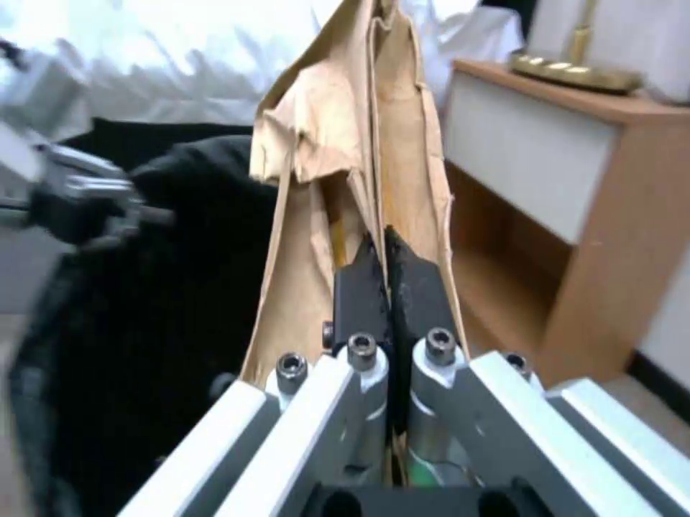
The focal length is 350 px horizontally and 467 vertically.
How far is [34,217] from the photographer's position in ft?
0.750

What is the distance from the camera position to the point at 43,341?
0.726 ft

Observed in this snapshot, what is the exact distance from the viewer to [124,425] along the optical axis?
0.284 meters

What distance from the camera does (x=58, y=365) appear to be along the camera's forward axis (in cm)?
22.9

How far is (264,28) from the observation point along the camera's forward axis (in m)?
0.648

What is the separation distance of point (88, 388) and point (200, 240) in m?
0.124

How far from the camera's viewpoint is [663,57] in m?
0.716

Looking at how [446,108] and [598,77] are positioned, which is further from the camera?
[446,108]

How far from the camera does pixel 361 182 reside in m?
0.139

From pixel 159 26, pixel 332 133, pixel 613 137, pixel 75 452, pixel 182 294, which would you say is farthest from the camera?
pixel 159 26

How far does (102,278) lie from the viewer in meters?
0.267

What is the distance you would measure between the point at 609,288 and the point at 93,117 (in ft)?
3.119

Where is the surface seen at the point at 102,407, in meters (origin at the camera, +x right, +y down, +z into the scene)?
(-0.186, 0.087, 0.266)

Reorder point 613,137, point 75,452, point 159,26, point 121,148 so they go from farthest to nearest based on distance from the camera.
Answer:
point 121,148 → point 159,26 → point 613,137 → point 75,452

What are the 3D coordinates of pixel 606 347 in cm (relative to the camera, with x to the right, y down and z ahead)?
(53.6, 14.0, 71.2)

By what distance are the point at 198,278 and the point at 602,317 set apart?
715 mm

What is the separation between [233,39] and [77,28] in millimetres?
232

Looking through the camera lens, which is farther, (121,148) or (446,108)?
(446,108)

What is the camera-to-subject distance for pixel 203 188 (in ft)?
1.022

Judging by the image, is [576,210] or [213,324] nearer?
[213,324]

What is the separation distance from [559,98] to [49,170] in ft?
2.132

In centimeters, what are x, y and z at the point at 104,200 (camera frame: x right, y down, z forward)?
(-16.9, -2.9, 24.3)

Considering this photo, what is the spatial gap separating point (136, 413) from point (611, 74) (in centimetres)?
78.2
